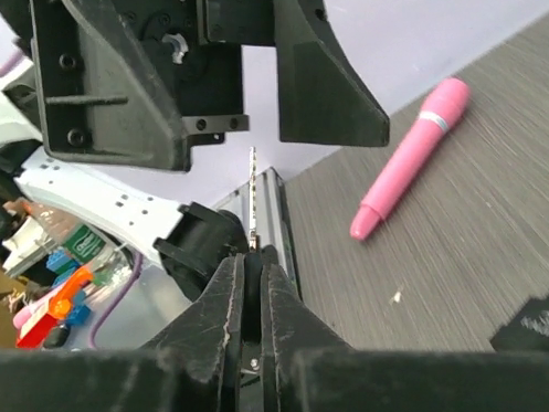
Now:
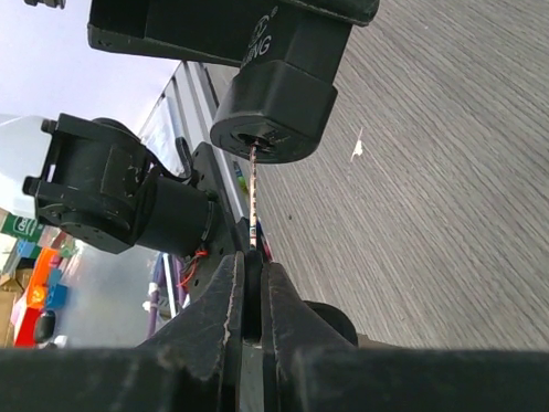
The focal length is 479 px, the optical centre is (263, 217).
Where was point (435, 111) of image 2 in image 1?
[455, 293]
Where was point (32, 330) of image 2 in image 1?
[42, 337]
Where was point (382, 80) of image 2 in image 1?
[424, 259]
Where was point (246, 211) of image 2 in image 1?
hidden
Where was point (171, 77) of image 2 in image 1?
[249, 181]
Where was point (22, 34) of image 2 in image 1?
hidden
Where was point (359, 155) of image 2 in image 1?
[396, 301]
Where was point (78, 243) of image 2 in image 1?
[118, 277]
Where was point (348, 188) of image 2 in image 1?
[383, 319]
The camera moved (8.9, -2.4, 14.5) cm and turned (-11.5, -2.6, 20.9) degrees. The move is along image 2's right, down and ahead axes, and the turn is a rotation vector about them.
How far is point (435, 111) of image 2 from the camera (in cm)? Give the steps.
Same point in image 1: (455, 293)
Lens distortion: small
Corrected for the turn = (455, 293) rotated by (11.5, 2.6, -20.9) degrees = (478, 120)
Parallax in x = 478 - 435 = 43 px
Pixels from centre = 478 - 263 = 215 px
Depth = (focal length * move right - pixels from centre * move ahead) / parallax = (479 * 8.9 - 215 * 14.5) / 43 = (4263.1 - 3117.5) / 43 = 1145.6 / 43 = 26.6 cm
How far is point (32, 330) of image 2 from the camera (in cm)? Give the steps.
Same point in image 1: (42, 337)
Lens distortion: small
Corrected for the turn = (42, 337) rotated by (11.5, 2.6, -20.9) degrees = (113, 301)
Parallax in x = 113 - 32 = 81 px
Pixels from centre = 113 - 263 = -150 px
Depth = (focal length * move right - pixels from centre * move ahead) / parallax = (479 * 8.9 - (-150) * 14.5) / 81 = (4263.1 - (-2175)) / 81 = 6438.1 / 81 = 79.5 cm
